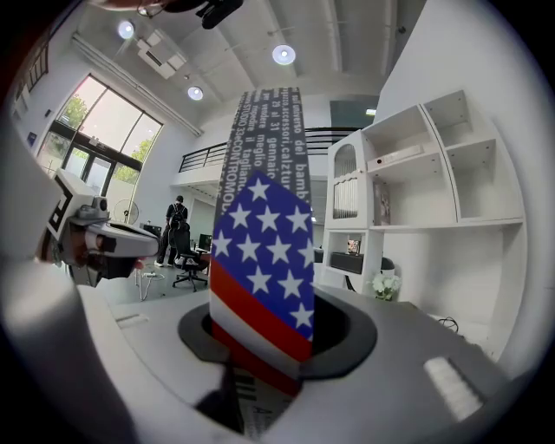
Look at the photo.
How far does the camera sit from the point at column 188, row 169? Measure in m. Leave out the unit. 3.696
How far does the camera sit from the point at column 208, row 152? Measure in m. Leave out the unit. 3.493
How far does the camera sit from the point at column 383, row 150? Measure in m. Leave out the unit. 0.725
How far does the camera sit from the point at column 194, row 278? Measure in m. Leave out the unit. 2.203
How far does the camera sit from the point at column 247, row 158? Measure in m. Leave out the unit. 0.070
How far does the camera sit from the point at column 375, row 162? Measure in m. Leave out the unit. 0.593
